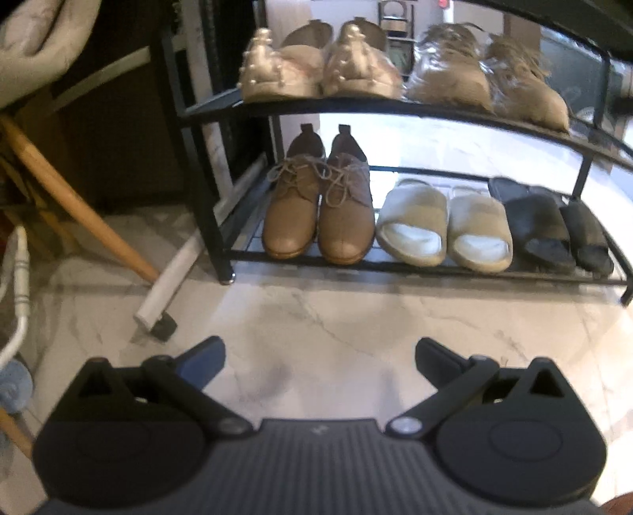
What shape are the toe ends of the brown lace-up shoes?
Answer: The toe ends are rounded.
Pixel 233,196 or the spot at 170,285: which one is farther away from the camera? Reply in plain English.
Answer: Ranking pixel 233,196 and the spot at 170,285 by depth, the farther comes out as pixel 233,196.
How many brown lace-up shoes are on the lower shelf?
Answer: There are two brown lace-up shoes on the lower shelf.
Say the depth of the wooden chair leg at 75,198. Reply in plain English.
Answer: The distance between the lens and the wooden chair leg at 75,198 is 0.285 m.
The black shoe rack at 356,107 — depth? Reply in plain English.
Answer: The camera's distance to the black shoe rack at 356,107 comes out to 0.243 m.
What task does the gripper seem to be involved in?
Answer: Tidying or picking up footwear
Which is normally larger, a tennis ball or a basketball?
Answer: A basketball
